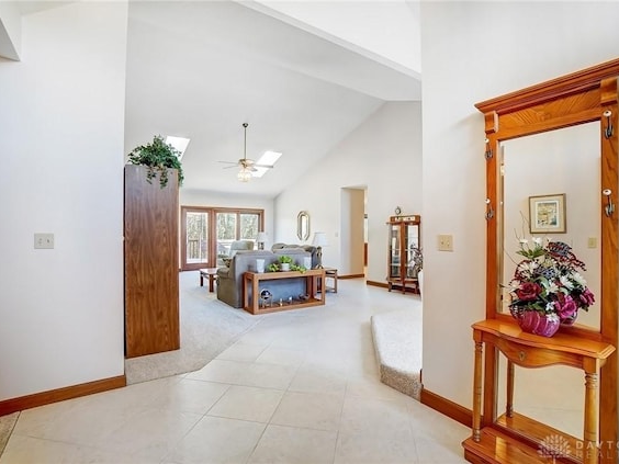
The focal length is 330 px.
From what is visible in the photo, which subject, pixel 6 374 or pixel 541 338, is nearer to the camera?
pixel 541 338

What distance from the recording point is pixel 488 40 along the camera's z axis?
193cm

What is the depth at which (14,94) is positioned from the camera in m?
2.14

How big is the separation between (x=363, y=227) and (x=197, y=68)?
5502 millimetres

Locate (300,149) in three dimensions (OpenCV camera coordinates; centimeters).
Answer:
(-24, -208, 830)

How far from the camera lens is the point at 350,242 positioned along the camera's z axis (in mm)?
8465

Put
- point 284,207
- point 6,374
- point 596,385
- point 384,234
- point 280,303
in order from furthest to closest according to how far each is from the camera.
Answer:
point 284,207 → point 384,234 → point 280,303 → point 6,374 → point 596,385

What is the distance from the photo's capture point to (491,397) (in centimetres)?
186

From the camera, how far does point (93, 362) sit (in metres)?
2.40

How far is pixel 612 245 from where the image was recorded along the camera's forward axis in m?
1.44

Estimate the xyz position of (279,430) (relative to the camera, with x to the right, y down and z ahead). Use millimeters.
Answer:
(-182, 1191, 1968)

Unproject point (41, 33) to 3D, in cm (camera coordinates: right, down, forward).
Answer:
(-181, -134, 221)

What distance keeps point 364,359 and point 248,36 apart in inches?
132

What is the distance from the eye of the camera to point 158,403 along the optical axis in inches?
89.3

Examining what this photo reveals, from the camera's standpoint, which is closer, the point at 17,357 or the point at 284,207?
the point at 17,357

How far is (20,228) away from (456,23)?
3127 mm

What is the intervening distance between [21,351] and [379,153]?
6.75 m

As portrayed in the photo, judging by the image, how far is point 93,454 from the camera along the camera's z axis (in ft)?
5.72

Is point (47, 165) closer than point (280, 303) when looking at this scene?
Yes

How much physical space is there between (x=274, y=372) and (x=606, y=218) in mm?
2428

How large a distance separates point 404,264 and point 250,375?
4.38m

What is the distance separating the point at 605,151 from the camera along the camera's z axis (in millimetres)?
1460

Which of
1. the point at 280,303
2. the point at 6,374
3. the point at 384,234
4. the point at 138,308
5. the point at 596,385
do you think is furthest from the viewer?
the point at 384,234
